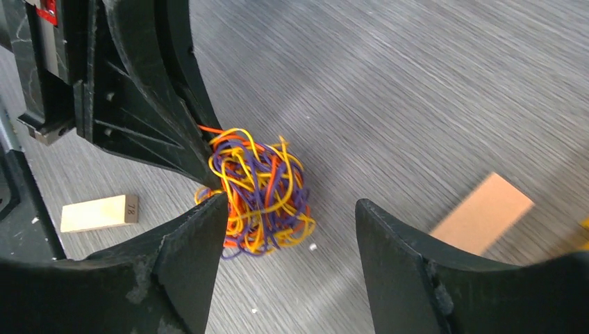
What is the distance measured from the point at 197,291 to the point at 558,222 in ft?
0.636

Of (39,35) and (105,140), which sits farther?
(105,140)

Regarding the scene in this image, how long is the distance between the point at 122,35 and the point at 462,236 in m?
0.195

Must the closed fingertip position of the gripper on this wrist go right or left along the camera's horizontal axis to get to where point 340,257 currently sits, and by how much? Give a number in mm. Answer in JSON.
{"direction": "right", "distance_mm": 33}

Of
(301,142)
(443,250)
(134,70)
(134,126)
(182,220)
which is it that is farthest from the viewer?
(301,142)

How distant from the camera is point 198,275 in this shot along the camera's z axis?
4.16 inches

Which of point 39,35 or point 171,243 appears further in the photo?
point 39,35

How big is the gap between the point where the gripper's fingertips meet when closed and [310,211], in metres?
0.069

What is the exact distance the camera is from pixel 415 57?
21.5 centimetres

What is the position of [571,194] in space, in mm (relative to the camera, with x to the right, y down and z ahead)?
(157, 15, 169)

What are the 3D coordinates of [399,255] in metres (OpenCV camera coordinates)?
(0.029, 0.025, 0.086)

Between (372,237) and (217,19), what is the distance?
0.861 feet

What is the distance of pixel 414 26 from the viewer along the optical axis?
0.221m

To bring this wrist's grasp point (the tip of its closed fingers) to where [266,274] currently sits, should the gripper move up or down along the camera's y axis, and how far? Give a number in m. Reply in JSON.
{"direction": "down", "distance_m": 0.060}

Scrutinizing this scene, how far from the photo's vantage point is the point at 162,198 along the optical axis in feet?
0.852

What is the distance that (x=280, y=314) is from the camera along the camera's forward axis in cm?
20.6

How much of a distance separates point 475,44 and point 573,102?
0.222 feet

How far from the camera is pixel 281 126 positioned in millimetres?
238

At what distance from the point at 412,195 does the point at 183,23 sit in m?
0.168

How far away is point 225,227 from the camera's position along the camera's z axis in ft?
0.473

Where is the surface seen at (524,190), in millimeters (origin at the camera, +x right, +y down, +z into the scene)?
(135, 13, 177)

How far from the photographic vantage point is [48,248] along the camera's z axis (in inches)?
11.40

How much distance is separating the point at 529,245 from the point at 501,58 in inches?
4.70

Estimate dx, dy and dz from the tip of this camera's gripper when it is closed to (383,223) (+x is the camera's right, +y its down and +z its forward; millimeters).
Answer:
(33, 2, -45)

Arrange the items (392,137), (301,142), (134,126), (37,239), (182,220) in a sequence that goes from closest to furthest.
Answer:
(182,220) → (134,126) → (392,137) → (301,142) → (37,239)

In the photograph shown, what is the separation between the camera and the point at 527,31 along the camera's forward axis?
0.195 m

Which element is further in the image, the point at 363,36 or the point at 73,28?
the point at 363,36
